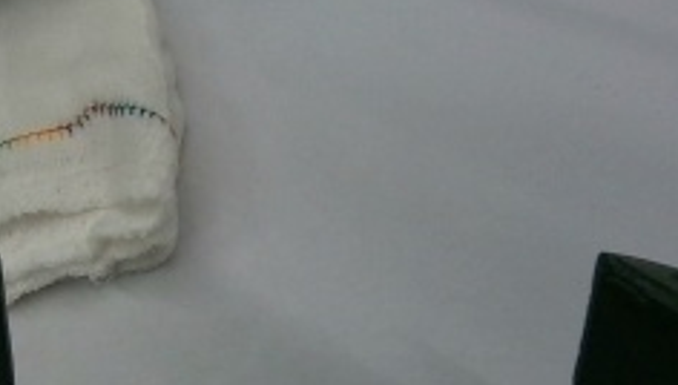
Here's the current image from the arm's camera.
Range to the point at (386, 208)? I'd estimate 6.2 in.
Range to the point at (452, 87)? I'd estimate 7.2 in.
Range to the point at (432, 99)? I'd estimate 7.1 in.
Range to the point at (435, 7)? I'd estimate 8.0 in.
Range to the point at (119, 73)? I'd estimate 6.4 in.
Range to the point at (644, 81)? I'd estimate 7.1 in.
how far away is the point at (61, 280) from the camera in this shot 5.8 in from the camera.
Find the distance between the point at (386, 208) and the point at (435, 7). My estimate is 3.1 in.
